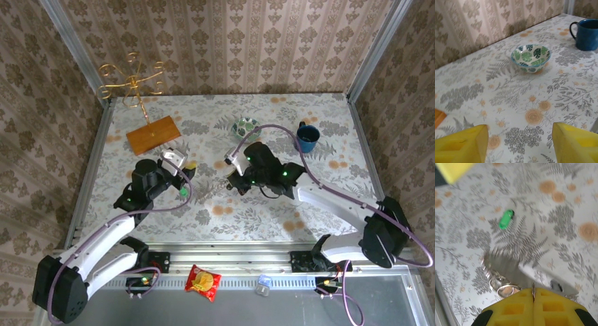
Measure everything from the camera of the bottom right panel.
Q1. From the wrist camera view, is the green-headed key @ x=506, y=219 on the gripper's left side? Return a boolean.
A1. True

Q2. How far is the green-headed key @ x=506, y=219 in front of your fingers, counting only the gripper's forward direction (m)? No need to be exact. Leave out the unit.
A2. 0.23

